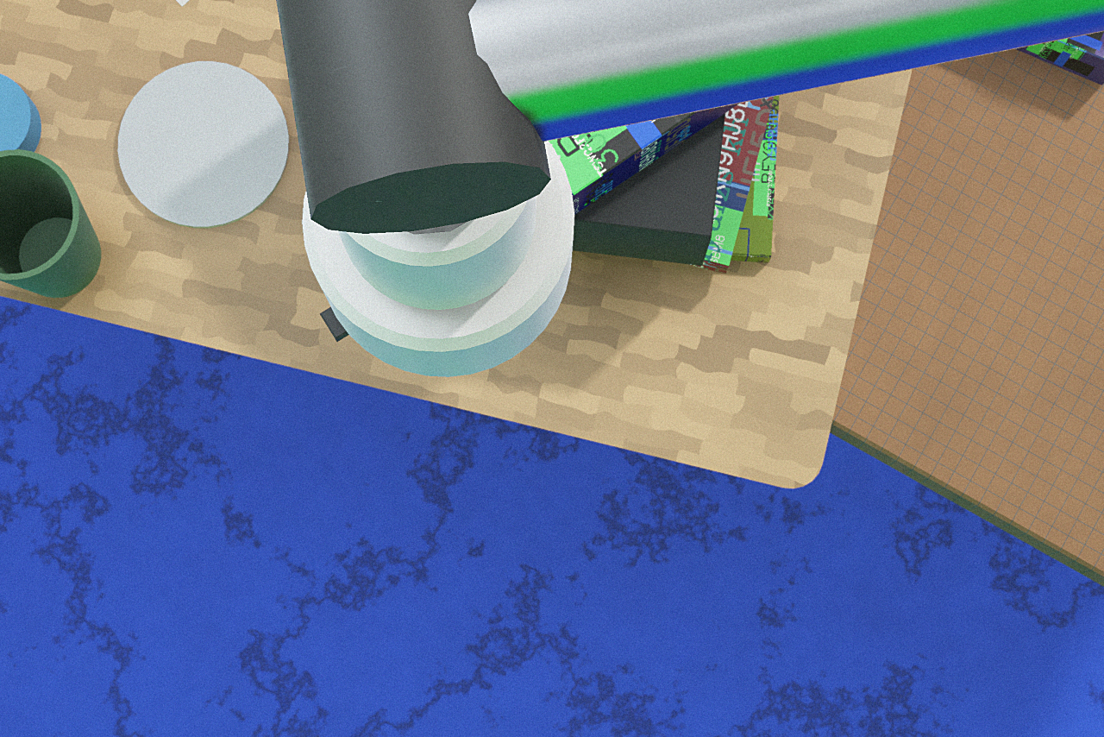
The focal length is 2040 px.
Of the point at <423, 294> and the coaster seen at <203, 144>, the lower depth value goes to the point at <423, 294>.
Relative to the camera, the point at <156, 185> sits at a depth of 1.088 m.
The vector from the coaster seen at <203, 144> to the cup seen at <43, 228> has a length of 0.096 m.
Seen from the camera, the cup seen at <43, 228> lies at a depth of 1.085 m.
The z-distance from the camera to the point at <527, 405> is 1.072 m.
Along the camera's viewing axis, the point at <561, 57> is 0.449 m out.
For the point at <617, 130> versus the point at <650, 628>, closer to the camera is the point at <617, 130>.
The camera is separated from the point at <34, 291> by 1.048 m.
